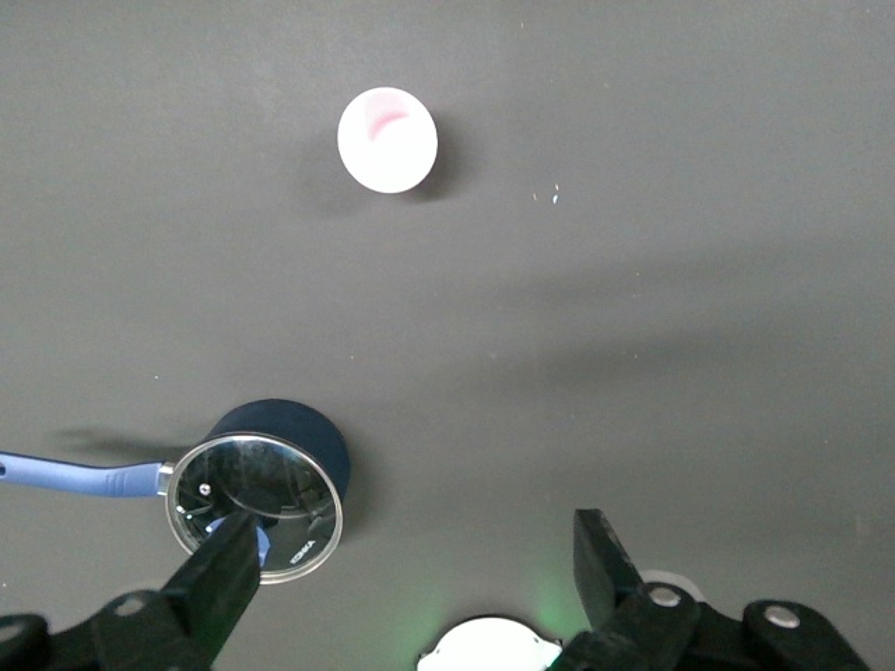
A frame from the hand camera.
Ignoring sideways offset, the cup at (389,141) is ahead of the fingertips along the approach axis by 31.4 centimeters.
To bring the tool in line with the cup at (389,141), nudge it left.
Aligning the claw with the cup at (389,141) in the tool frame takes 4.3 centimeters to the left and 20.5 centimeters up.
